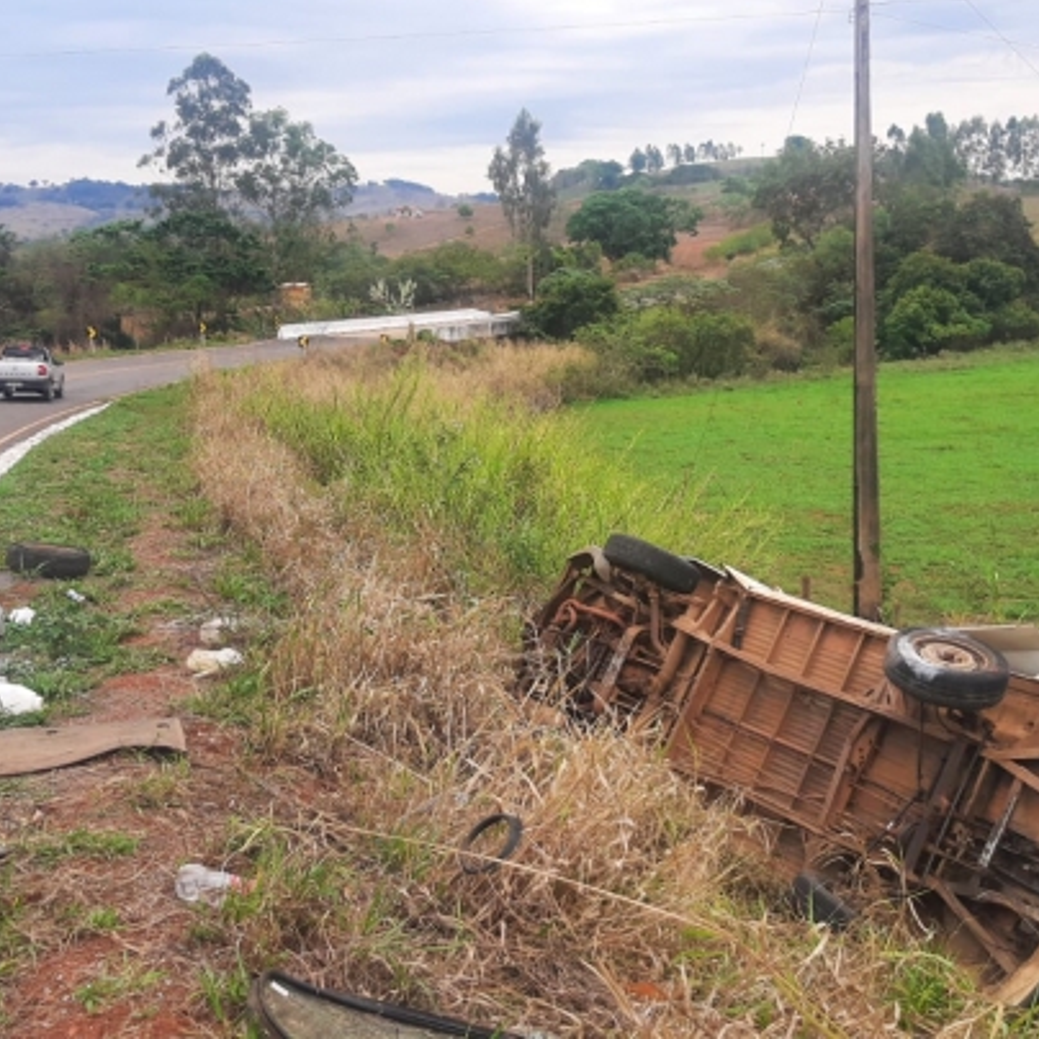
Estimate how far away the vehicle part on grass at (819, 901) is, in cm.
588.3
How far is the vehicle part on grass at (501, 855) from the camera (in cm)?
441.6
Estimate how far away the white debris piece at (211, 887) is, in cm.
436.7
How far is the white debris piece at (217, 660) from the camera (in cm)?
701.0
